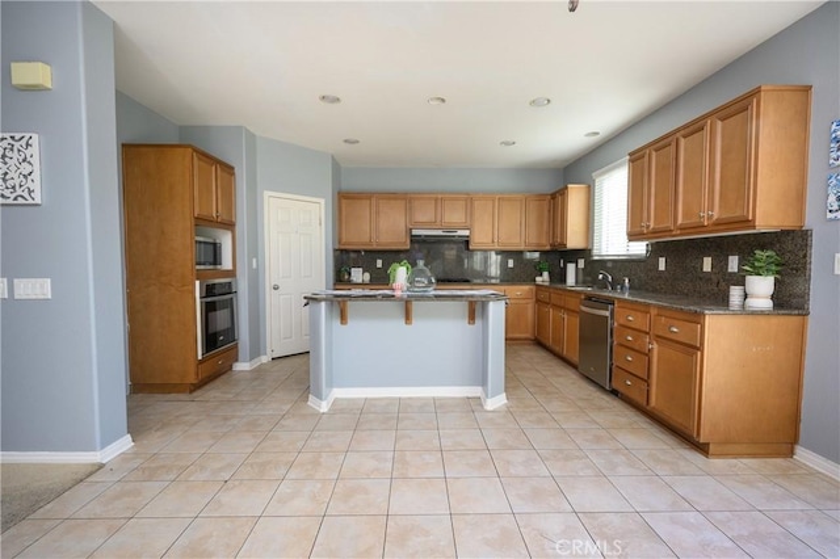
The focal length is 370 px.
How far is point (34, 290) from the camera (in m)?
2.17
